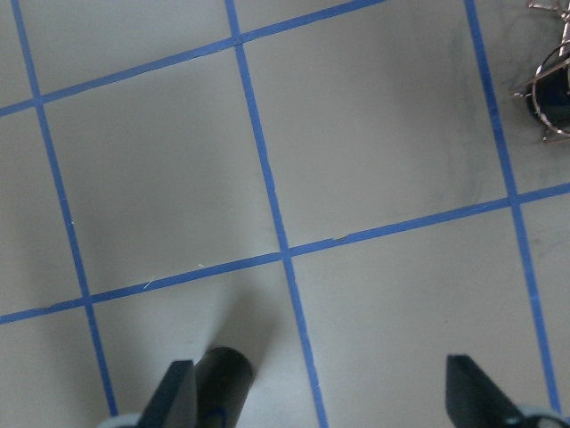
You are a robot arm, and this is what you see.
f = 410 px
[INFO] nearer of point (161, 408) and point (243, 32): Point (161, 408).
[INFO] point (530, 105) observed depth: 16.5 inches.
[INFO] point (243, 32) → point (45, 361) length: 17.6 inches.
